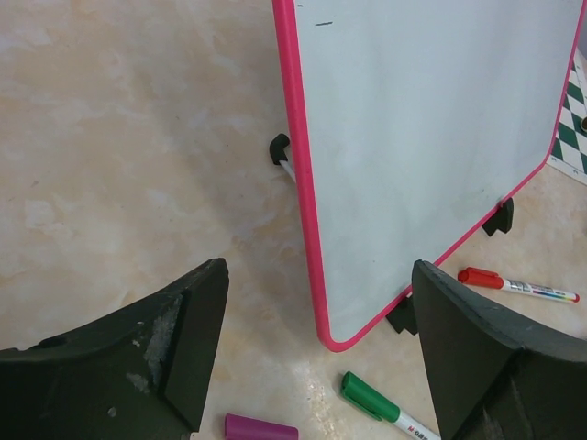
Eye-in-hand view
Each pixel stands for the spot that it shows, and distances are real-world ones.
What's the length of the vector from the spot at <331, 170> to the spot at <140, 47>? 20.8 cm
What's the length of the vector from the spot at <417, 168> to the spot at <117, 49>? 22.9 cm
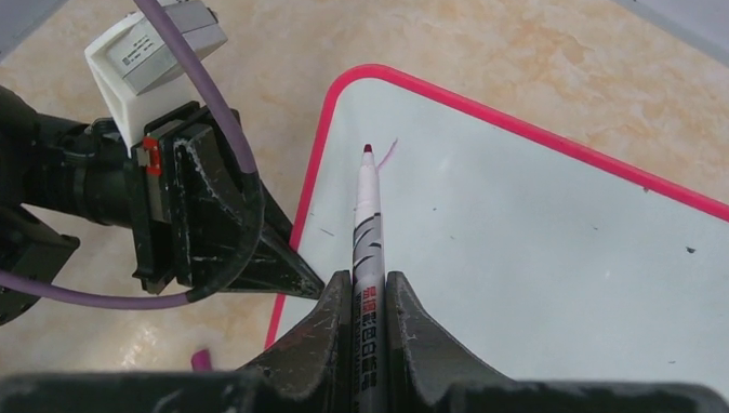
What's the length of the vector from the spot at <471, 271> to the spot at <485, 303>? 2.2 cm
What's the length of the vector from the spot at <344, 97> to the spot at <409, 236>? 8.1 cm
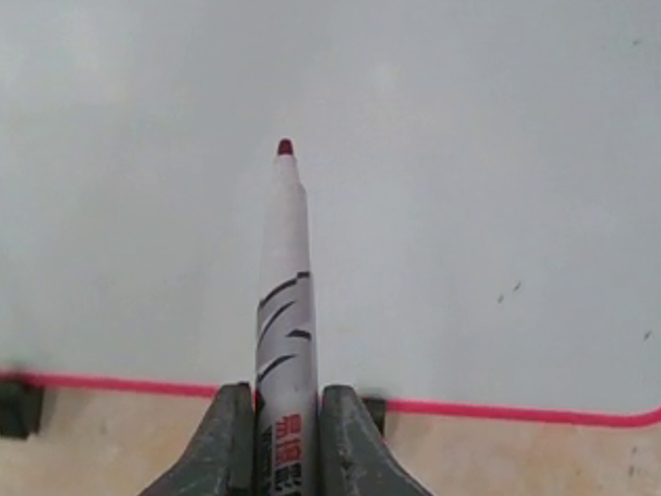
What's the length of the vector from the spot at <266, 166> to the spot at <293, 361>? 18.9 cm
What's the length of the vector from the spot at <195, 312> to the spot at <421, 68>? 13.2 cm
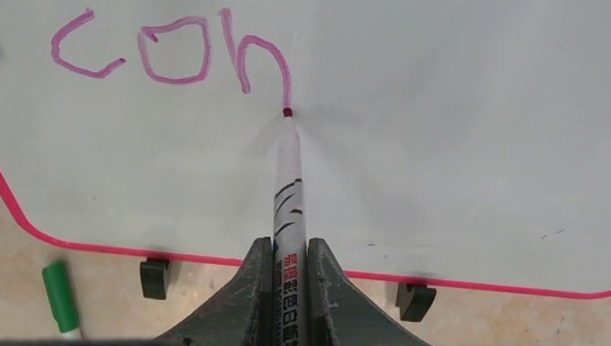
What's the length of the vector from the spot at <468, 30> to the spot at <186, 131>? 11.3 cm
What's the length of the vector from the spot at <2, 156> to the spot at <512, 122>? 21.7 cm
